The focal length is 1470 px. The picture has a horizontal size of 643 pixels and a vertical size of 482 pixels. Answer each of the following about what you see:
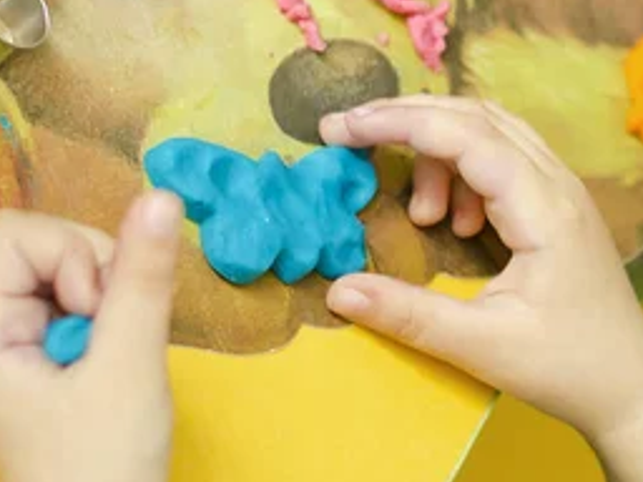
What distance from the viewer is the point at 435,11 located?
619mm

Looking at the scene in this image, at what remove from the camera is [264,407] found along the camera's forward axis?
0.54 meters

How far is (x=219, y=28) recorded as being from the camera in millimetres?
568

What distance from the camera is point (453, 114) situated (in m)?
0.58

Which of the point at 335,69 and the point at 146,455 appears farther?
the point at 335,69

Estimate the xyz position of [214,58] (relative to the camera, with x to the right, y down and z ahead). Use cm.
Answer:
(-4, -7, 56)

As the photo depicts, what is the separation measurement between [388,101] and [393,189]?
38 millimetres

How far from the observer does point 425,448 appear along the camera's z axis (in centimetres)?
56

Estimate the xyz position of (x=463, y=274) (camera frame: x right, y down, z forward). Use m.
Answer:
(0.06, 0.01, 0.60)

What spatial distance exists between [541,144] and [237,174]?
0.45ft

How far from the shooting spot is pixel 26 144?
0.52 metres

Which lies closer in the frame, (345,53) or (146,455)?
(146,455)

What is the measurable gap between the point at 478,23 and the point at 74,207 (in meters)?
0.21

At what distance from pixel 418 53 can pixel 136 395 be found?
212mm

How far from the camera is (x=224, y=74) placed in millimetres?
563

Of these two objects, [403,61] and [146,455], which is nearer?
[146,455]

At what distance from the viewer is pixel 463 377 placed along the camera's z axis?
0.58 metres

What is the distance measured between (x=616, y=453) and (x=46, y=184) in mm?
256

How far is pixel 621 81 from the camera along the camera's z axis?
0.66 m

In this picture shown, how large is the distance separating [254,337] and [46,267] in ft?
0.28

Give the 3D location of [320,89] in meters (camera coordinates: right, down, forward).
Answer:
(0.00, -0.06, 0.58)
